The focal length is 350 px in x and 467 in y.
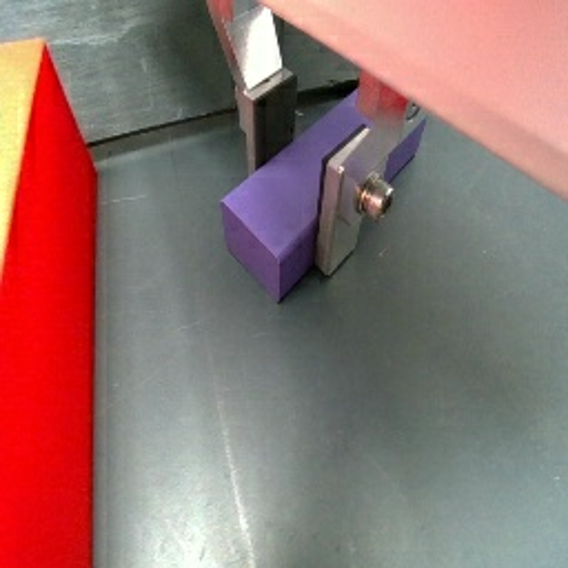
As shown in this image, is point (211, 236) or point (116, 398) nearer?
point (116, 398)

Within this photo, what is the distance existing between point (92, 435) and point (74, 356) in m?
0.020

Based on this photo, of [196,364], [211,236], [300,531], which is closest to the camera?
[300,531]

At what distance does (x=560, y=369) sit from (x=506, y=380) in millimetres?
20

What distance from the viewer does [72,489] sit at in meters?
0.092

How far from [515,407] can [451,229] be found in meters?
0.062

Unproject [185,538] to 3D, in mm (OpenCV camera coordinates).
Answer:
(-26, 54, 98)

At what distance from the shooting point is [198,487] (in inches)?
4.13

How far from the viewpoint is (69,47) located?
16.5 cm

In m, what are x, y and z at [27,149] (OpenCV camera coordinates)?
(-0.076, -0.031, 0.105)

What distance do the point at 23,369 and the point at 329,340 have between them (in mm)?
92

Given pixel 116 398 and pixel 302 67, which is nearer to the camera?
pixel 116 398

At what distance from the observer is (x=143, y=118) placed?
0.175m

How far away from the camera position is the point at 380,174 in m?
0.118

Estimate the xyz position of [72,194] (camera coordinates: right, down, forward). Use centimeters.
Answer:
(-7.9, -2.7, 13.3)

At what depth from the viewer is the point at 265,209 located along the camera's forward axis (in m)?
0.128

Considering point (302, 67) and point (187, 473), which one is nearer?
point (187, 473)

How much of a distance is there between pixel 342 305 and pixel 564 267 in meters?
0.094

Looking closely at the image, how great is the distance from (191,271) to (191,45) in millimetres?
94

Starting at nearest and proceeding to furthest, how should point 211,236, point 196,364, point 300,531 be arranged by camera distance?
point 300,531 → point 196,364 → point 211,236

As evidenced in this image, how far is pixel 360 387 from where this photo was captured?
11.9cm

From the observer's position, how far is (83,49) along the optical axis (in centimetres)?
16.6

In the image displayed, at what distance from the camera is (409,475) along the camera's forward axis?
0.105m
